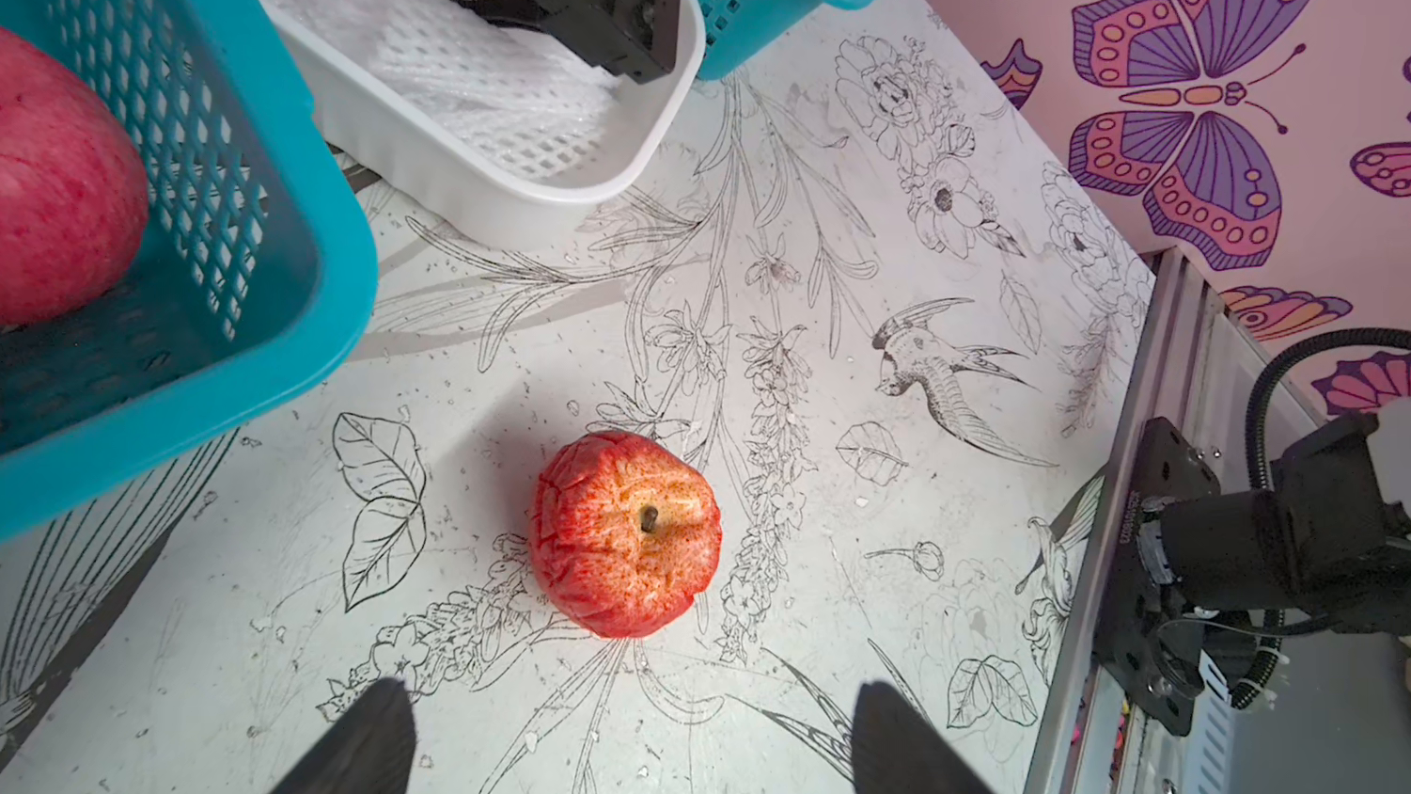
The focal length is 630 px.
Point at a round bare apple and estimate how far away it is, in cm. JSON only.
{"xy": [626, 531], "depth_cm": 20.7}
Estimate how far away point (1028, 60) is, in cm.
57.1
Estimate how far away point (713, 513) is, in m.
0.224
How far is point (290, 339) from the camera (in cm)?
14.0
